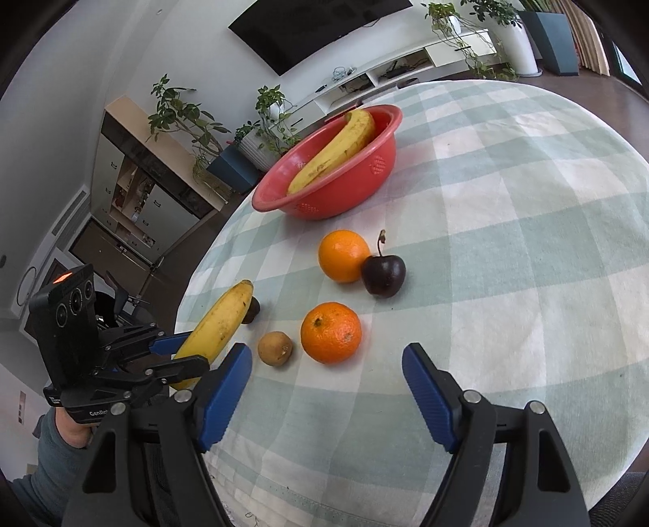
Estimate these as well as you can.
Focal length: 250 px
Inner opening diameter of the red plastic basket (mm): 183 millimeters
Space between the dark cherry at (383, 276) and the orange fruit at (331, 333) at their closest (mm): 17 millimeters
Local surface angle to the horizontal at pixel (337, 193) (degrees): 66°
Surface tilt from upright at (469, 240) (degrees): 90°
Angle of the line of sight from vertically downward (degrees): 54°
